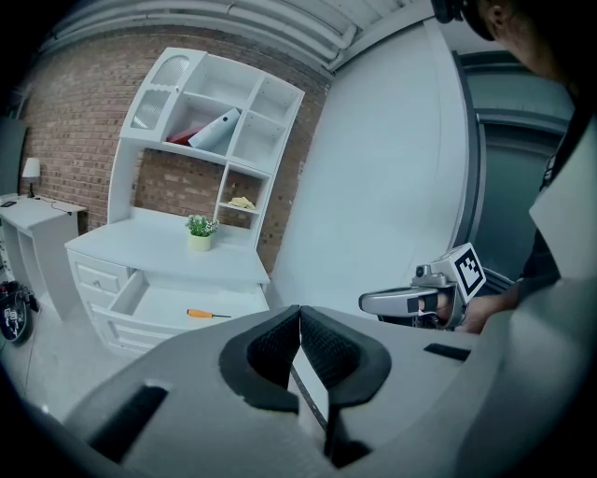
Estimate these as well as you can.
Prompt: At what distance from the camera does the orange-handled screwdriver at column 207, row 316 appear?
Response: 44.4 centimeters

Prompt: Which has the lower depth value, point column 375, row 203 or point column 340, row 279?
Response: point column 375, row 203

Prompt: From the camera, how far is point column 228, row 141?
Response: 81.8 centimeters

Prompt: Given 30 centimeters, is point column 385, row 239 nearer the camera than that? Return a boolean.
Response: false

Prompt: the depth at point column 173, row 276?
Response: 47.4 centimeters

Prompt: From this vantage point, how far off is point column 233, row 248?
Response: 83.7 centimeters

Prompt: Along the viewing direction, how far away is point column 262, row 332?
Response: 6.1 centimeters

